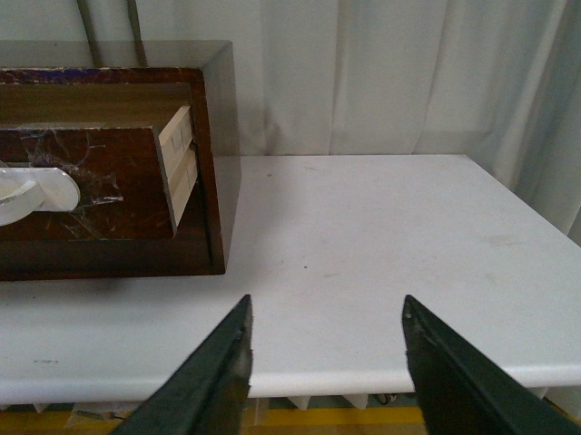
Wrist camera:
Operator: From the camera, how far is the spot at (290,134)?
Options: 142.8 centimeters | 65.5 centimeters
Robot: 65.5 centimeters
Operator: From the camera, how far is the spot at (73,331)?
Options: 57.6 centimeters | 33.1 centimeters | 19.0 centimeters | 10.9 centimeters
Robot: 33.1 centimeters
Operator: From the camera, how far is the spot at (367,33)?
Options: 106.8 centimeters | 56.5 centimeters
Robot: 56.5 centimeters
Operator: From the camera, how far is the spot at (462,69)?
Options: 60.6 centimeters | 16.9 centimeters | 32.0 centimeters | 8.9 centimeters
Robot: 60.6 centimeters
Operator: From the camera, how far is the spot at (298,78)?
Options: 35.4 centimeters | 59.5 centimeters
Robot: 59.5 centimeters
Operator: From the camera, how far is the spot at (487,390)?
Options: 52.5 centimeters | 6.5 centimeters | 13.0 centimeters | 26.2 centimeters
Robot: 6.5 centimeters
